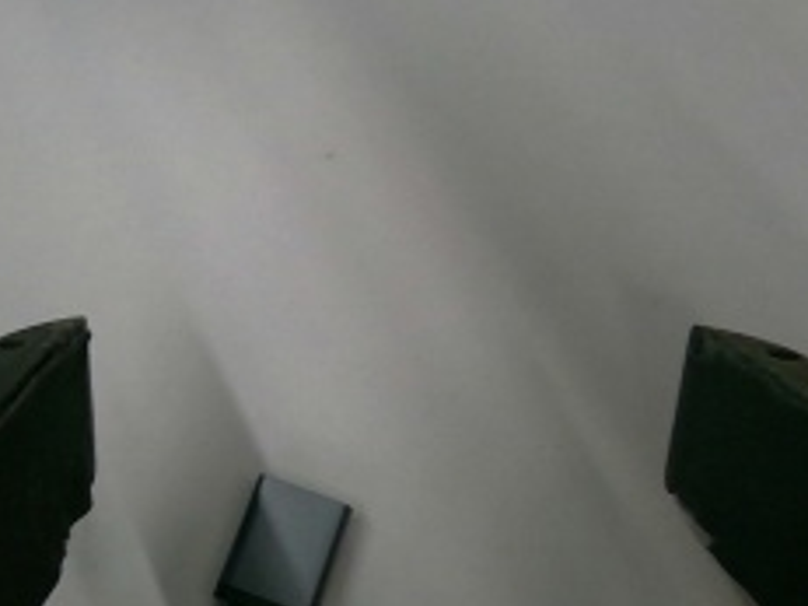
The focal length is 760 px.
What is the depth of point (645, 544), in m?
0.113
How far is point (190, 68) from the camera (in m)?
0.153
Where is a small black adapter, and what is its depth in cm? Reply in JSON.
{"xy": [274, 576], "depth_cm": 10.6}
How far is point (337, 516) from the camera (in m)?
0.110
